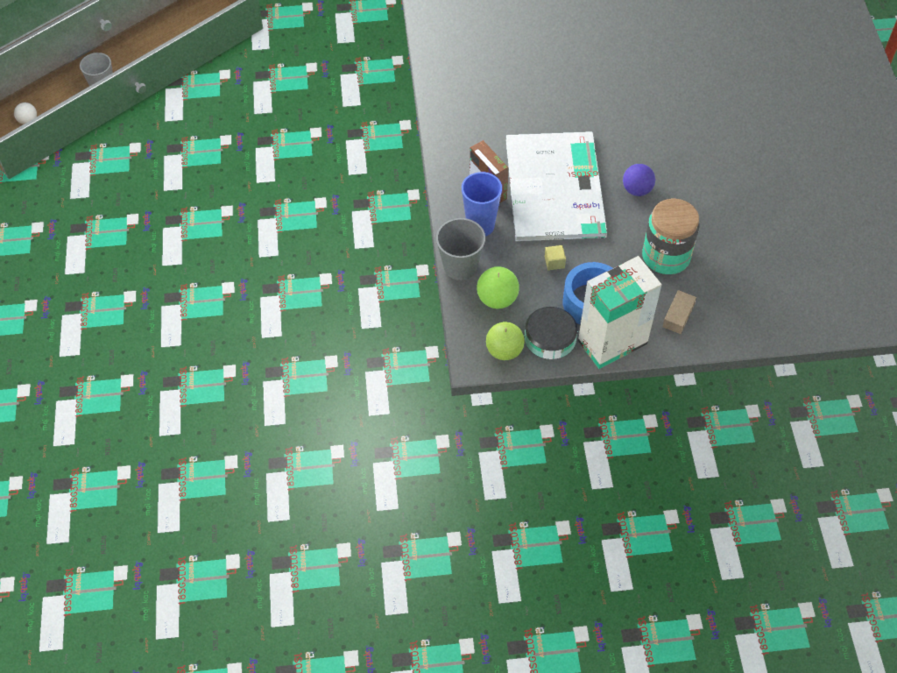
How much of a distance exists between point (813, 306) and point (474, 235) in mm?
578

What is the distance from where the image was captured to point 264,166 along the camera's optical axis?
324.4 cm

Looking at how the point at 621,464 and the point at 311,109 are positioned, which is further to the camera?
the point at 311,109

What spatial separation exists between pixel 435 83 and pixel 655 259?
0.574 meters

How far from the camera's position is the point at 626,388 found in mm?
2885

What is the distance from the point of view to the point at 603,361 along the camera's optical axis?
2018mm

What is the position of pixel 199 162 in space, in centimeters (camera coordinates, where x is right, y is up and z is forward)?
(-64.5, 45.0, 325.1)

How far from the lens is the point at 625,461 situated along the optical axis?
9.140ft

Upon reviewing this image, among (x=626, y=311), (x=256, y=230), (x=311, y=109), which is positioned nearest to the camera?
(x=626, y=311)

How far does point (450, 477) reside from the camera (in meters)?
2.767

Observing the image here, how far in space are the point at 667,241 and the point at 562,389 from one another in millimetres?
882

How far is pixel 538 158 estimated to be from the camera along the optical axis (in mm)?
2252

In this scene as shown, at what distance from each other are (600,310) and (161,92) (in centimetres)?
188.0

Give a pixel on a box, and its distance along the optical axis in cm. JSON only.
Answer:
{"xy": [679, 312], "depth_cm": 206.1}

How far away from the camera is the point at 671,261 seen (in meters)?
2.093

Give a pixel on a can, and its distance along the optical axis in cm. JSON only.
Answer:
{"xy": [550, 332], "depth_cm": 202.8}

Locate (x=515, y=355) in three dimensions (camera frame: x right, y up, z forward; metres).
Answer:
(0.108, -0.030, 2.014)

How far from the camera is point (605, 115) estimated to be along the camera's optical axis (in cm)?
232.4

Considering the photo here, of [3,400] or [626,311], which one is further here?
[3,400]
